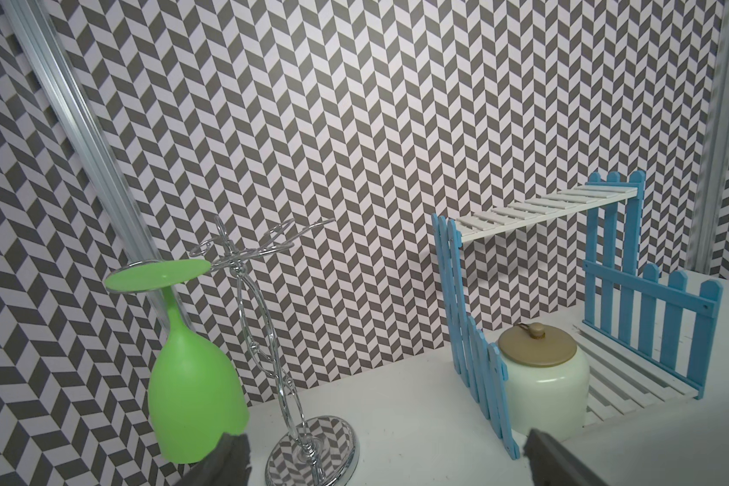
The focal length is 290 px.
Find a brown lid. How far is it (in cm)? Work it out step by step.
Pixel: (535, 344)
Edge pixels: (533, 366), (541, 324)
Size in pixels = √((541 - 533)² + (366 - 324)²) = 43 px
Actual size ≈ 5.9 cm
Distance = focal length · actual size / size in pixels = 290 · 5.9 / 43 = 39.8 cm
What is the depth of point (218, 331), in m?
0.593
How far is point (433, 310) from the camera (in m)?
0.649
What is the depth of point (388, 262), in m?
0.603
